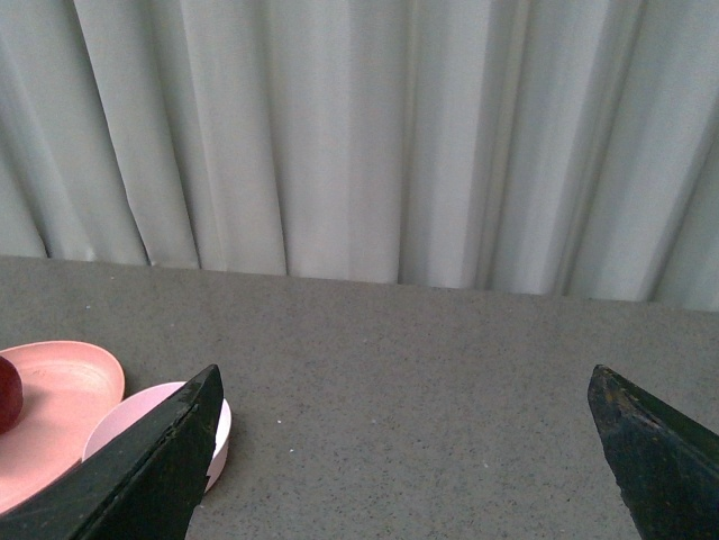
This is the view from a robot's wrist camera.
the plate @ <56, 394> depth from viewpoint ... 0.483 meters
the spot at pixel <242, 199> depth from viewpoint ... 0.627 meters
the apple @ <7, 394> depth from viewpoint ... 0.437 meters
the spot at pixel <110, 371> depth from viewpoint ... 0.486 meters
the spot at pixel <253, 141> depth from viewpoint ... 0.582 meters
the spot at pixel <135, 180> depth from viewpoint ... 0.617 meters
